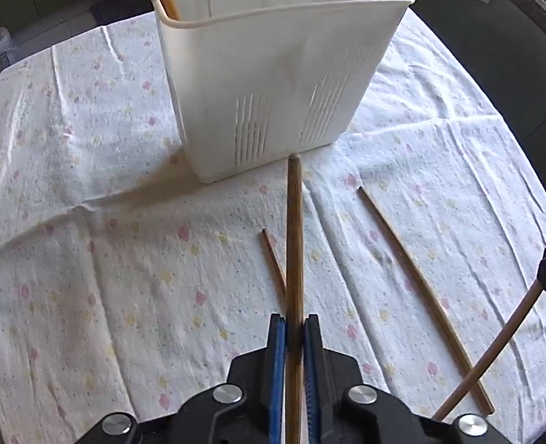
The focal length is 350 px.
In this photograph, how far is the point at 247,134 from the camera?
23.7cm

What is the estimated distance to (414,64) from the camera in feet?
1.230

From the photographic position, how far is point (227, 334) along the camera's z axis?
9.44 inches

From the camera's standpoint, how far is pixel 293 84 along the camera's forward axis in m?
0.205

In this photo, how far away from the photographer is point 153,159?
0.286 meters

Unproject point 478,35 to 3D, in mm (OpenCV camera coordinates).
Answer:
(414, -393, 564)

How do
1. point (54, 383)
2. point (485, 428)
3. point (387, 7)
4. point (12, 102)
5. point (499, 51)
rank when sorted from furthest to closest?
1. point (499, 51)
2. point (12, 102)
3. point (54, 383)
4. point (387, 7)
5. point (485, 428)

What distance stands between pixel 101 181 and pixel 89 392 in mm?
169

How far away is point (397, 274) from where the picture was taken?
0.887 ft

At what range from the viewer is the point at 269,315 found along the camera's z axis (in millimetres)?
247

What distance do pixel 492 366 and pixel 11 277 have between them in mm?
419

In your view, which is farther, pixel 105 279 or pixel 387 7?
pixel 105 279

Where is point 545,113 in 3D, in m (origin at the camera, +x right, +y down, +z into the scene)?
(0.520, -0.220, 0.510)

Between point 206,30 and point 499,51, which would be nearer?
point 206,30

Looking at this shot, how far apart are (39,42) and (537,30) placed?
193.5 centimetres

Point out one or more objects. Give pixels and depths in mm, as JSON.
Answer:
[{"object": "white slotted utensil holder", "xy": [278, 75], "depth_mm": 193}, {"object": "white flowered cloth", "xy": [111, 265], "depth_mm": 249}, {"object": "wooden chopstick", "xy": [293, 231], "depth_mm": 131}]

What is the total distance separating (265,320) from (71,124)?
25.6 cm

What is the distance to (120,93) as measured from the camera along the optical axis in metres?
0.314
